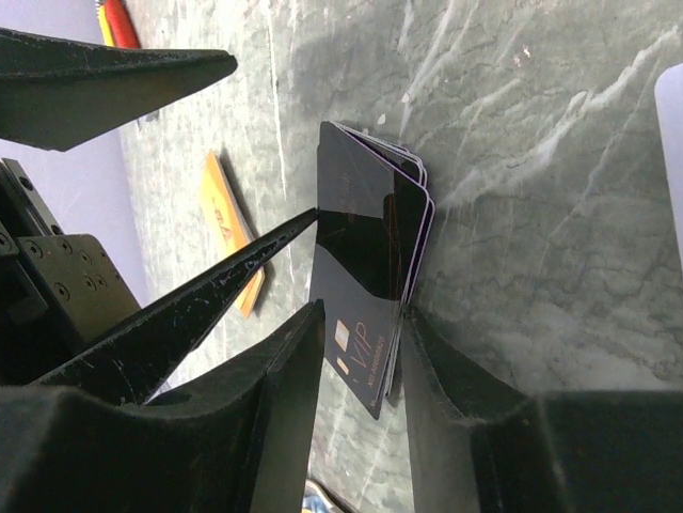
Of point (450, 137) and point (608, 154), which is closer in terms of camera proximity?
point (608, 154)

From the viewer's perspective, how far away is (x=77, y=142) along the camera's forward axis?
0.186m

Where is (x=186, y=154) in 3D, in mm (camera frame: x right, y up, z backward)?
(-116, 77, -358)

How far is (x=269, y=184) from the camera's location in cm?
23.4

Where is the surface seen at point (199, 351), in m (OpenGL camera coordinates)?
(-0.139, -0.093, -0.467)

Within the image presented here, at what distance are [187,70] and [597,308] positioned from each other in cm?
15.5

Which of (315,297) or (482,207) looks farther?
(315,297)

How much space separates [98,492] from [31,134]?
160 millimetres

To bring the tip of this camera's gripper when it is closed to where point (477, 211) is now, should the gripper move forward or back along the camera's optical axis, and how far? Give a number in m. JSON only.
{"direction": "back", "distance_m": 0.030}

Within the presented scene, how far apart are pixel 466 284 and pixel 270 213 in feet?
0.445

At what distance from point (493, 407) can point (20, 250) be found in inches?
5.86

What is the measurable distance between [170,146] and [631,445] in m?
0.417

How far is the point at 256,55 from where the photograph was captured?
21.7 cm

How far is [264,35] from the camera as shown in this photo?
20.8cm

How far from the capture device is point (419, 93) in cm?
12.9

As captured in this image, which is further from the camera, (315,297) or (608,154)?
(315,297)

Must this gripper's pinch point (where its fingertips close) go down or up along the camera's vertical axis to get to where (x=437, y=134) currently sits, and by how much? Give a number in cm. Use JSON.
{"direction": "up", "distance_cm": 5.2}

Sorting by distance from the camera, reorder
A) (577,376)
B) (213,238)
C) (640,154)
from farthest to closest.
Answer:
(213,238), (577,376), (640,154)

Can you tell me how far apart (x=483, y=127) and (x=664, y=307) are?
57 millimetres

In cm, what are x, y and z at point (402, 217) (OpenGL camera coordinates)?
(1.9, 1.2, -13.7)

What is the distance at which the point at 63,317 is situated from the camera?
0.142 metres

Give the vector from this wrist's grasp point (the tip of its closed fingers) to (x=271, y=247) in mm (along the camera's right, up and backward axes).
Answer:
(-31, 21, -16)

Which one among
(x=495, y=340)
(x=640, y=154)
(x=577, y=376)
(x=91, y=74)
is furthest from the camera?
(x=91, y=74)

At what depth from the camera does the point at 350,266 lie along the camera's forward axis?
0.166 meters

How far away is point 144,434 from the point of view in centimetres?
4.5

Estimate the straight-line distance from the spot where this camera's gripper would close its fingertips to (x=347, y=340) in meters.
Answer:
0.034

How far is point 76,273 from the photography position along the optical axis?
6.31 inches
